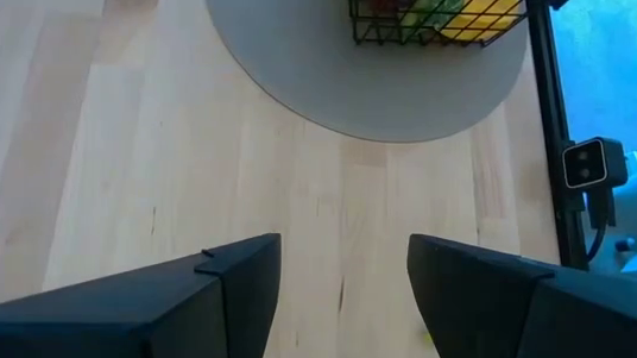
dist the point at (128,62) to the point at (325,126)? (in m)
0.196
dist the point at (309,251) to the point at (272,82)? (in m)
0.170
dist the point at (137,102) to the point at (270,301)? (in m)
0.319
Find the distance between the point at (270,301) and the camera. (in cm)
9.0
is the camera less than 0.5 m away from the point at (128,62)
Yes
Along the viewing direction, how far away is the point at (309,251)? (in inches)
13.5
